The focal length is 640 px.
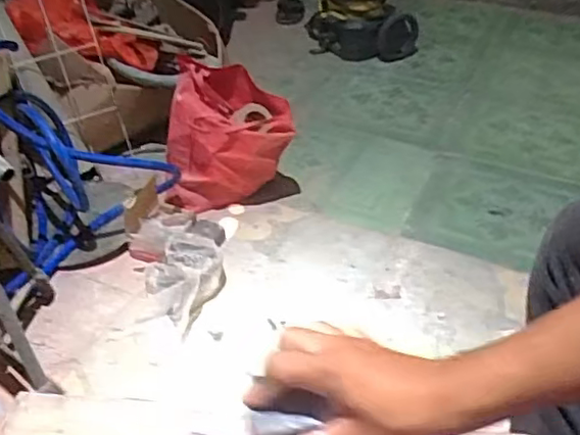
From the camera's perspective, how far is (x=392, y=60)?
6.689 feet

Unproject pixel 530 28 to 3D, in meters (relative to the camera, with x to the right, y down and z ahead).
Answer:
(0.828, -0.653, 2.260)

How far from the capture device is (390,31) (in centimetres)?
202.0

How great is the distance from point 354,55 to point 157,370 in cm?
130.6

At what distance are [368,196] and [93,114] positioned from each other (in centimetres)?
65.0

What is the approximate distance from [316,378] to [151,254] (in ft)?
2.870

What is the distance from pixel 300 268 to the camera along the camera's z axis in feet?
4.284

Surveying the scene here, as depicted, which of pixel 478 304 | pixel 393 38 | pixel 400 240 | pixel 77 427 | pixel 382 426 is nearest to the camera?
pixel 382 426

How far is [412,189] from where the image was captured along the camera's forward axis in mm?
1525

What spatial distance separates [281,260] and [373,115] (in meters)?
0.630

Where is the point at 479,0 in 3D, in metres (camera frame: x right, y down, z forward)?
(0.686, -0.788, 2.371)

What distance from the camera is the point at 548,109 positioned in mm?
1852

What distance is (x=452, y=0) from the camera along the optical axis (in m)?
2.365

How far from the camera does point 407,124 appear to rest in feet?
5.704

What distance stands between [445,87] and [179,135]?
3.007 feet

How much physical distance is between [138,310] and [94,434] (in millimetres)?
655

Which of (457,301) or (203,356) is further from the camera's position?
(457,301)

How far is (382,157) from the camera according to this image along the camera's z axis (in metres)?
1.629

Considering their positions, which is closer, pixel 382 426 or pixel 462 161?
pixel 382 426

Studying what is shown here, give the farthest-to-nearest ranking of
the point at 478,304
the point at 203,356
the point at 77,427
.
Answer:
the point at 478,304
the point at 203,356
the point at 77,427

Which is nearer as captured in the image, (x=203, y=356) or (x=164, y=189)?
(x=203, y=356)

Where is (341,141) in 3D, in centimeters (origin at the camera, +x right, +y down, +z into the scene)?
(13.5, -20.0, 169.6)

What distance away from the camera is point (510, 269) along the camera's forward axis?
1.321m
